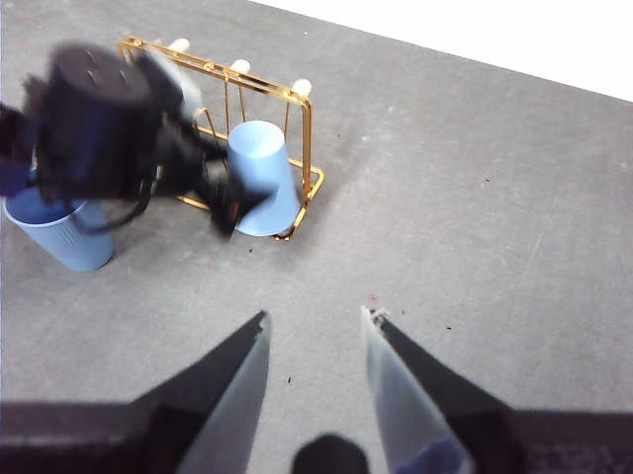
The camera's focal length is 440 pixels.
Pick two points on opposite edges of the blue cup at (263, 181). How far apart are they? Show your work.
Physical span ≈ 12.9 cm
Edges: (256, 121), (270, 234)
Span in pixels = √((270 - 256)² + (234 - 121)²) = 114 px
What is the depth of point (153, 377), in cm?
44.6
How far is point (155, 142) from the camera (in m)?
0.335
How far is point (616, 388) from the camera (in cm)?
46.9
